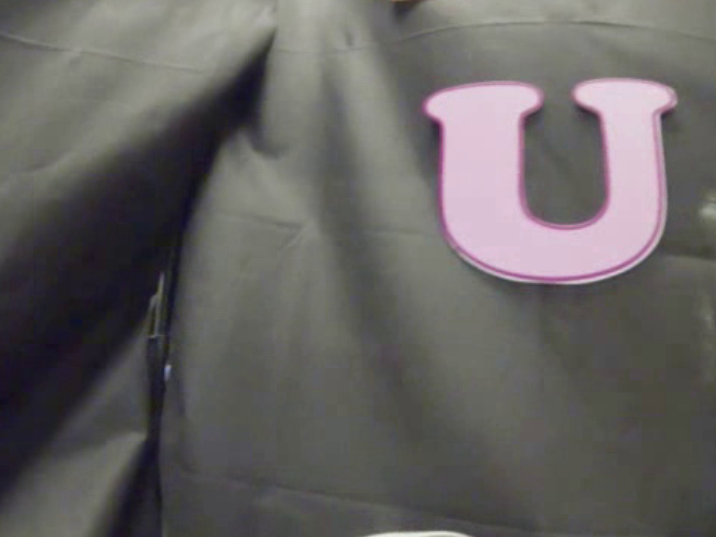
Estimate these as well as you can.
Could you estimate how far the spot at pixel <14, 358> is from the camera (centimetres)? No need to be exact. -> 44
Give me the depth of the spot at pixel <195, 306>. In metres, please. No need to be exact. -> 0.66
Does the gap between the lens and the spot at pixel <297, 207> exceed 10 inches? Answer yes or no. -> yes
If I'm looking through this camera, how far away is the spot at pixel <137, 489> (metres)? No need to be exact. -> 0.57
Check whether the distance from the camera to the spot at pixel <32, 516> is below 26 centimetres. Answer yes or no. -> no
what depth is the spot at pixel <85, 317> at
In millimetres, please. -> 538
